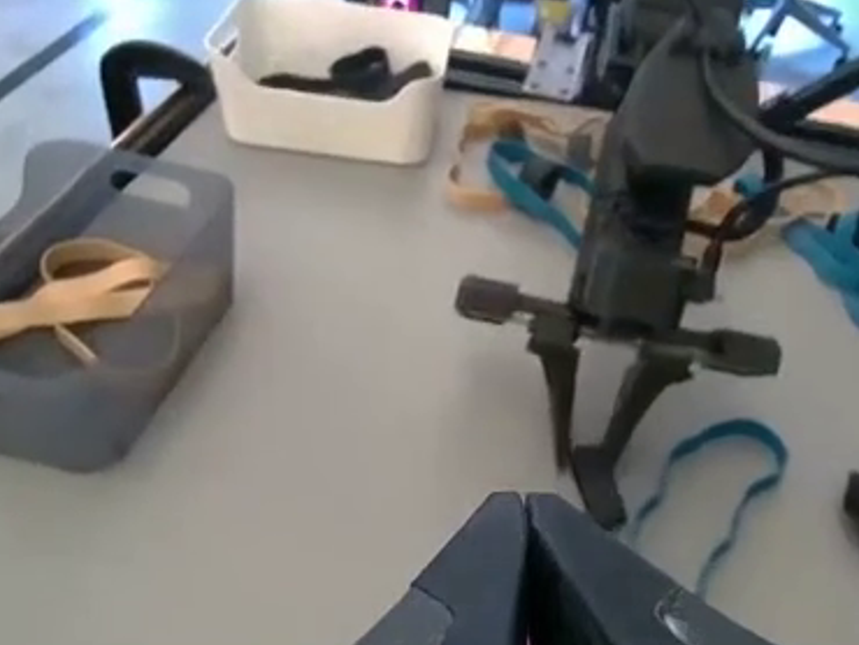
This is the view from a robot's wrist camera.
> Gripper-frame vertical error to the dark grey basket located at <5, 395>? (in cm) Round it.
down: 6
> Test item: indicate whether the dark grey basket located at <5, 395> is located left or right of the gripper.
left
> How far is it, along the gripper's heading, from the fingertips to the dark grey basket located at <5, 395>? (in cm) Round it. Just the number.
24
